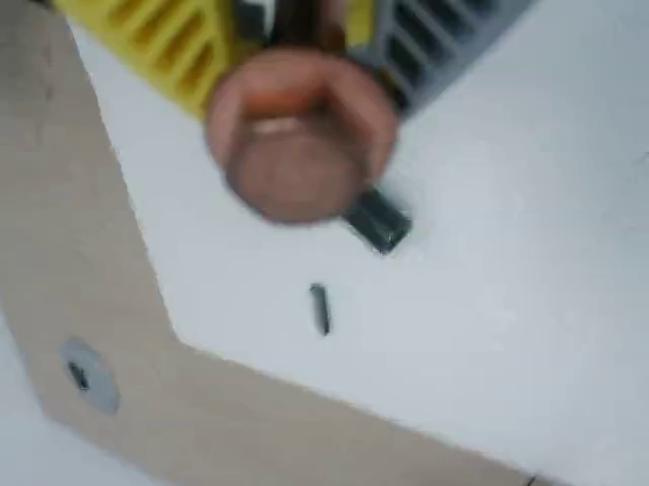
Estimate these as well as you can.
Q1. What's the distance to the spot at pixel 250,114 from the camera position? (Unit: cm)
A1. 8.4 centimetres

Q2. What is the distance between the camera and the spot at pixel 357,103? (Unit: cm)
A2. 8.7 centimetres

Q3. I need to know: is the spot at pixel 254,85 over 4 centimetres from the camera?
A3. Yes

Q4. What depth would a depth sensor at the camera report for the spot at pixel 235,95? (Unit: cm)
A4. 8.3 centimetres

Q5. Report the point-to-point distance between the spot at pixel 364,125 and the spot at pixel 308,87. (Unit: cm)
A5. 1.3 centimetres

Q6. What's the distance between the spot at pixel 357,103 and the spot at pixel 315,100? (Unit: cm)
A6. 0.8 centimetres

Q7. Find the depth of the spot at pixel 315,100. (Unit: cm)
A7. 8.6 centimetres

